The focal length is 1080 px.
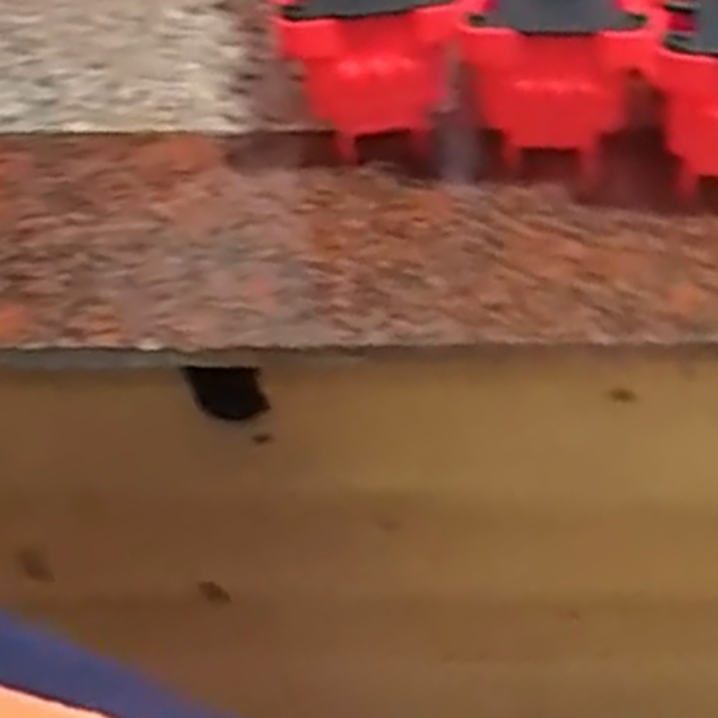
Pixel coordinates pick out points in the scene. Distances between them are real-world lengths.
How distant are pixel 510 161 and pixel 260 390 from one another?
179mm

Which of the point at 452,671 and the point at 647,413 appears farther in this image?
the point at 452,671

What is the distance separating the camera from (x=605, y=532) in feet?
2.14

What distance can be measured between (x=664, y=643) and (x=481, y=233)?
1.349ft

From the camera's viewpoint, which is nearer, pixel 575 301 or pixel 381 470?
pixel 575 301

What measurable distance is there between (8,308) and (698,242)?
288 mm

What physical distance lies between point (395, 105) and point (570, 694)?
50.9 cm

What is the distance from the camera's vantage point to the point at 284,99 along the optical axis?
53.1 cm

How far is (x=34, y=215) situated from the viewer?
0.50 metres

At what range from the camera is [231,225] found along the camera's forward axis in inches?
19.07

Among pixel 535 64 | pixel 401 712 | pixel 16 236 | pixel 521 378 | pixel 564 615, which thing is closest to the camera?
pixel 535 64

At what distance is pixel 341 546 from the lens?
0.68m

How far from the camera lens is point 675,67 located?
403mm

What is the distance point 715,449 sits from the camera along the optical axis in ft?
1.90

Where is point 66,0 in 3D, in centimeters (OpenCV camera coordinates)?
(-16.3, -20.1, 61.2)

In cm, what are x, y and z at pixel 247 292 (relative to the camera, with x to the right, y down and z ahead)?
(-4.5, -2.9, 45.8)

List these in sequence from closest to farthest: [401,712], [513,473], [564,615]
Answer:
1. [513,473]
2. [564,615]
3. [401,712]

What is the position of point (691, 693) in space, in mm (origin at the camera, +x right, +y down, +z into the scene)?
(245, 244, 801)

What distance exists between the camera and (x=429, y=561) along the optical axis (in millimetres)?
684

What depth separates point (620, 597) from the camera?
708 millimetres

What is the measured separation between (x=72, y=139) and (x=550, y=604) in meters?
0.42

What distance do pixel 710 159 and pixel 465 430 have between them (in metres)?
0.21
